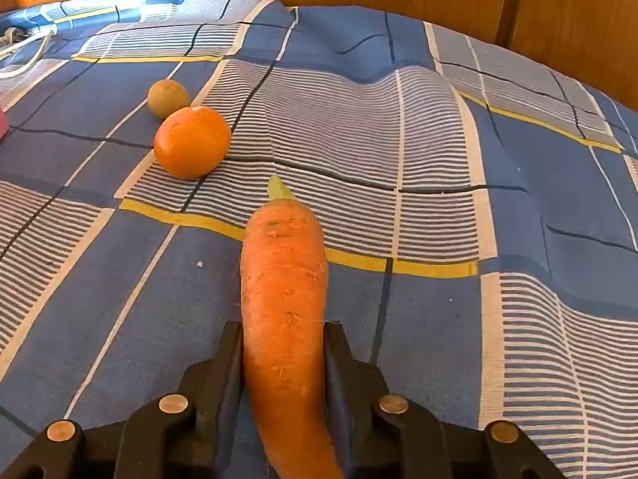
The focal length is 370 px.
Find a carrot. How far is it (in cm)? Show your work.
Position in the image: (281, 260)
Edge pixels: (244, 347), (322, 340)
Size in the image = √((322 - 244)² + (347 - 340)²) = 78 px
Actual size ≈ 2.3 cm
Depth = focal length × actual size / size in the image = 370 × 2.3 / 78 = 10.9 cm
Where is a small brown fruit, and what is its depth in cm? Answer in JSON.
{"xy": [167, 96], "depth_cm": 20.8}
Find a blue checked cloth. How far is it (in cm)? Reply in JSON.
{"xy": [537, 260], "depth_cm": 13.4}
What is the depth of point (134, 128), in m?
0.215
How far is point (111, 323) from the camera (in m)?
0.127
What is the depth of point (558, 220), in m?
0.163
